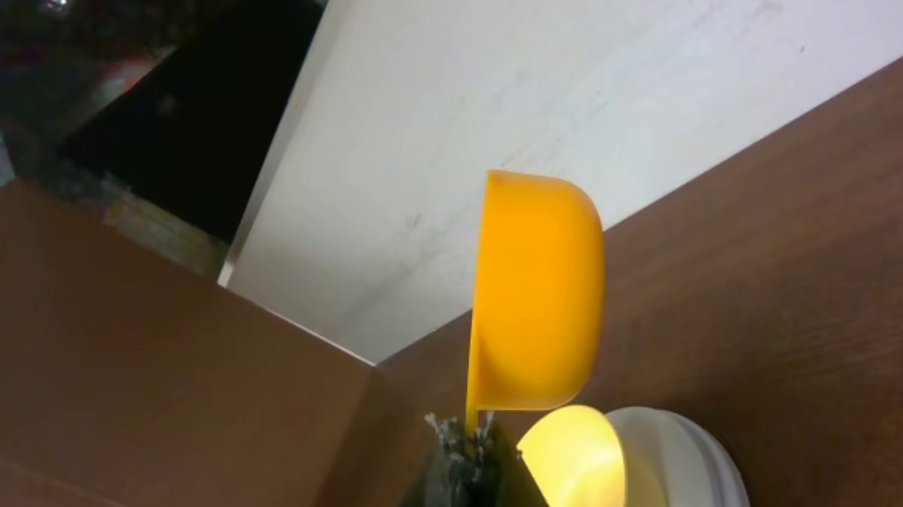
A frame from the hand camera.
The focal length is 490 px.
How far are you from the yellow scoop seen at <539, 289>? Measure from the fingertips. (in cm) Reply in plain English. Answer: Looks like 3.4cm.
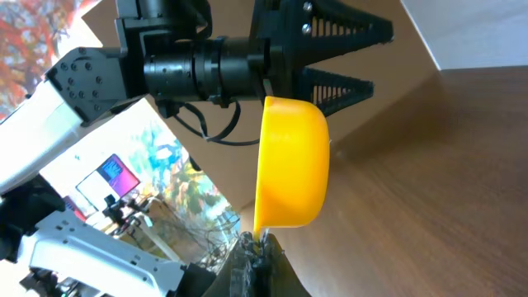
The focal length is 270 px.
How far are you from the yellow scoop? Measure from the fingertips. (in cm) Reply in plain English. Answer: Looks like 3.6cm.
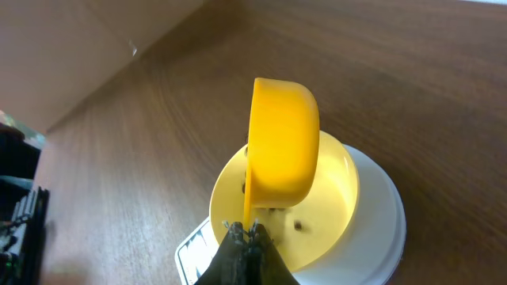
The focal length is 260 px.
How far are you from the yellow-orange scoop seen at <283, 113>? Measure from the fingertips. (in cm) Reply in plain English. Answer: Looks like 4.9cm.
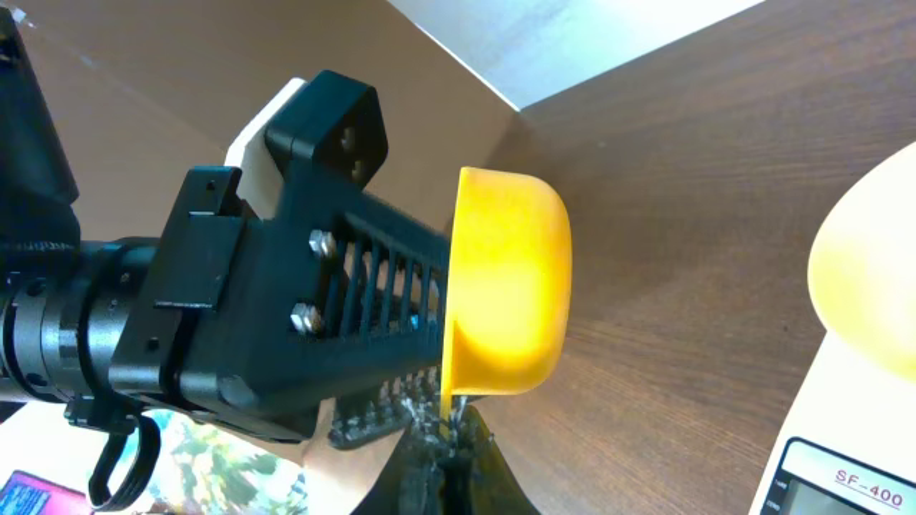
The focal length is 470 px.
How far are you from the scale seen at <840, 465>? Measure from the fingertips. (in cm) Reply in plain English. Answer: Looks like 21.0cm.
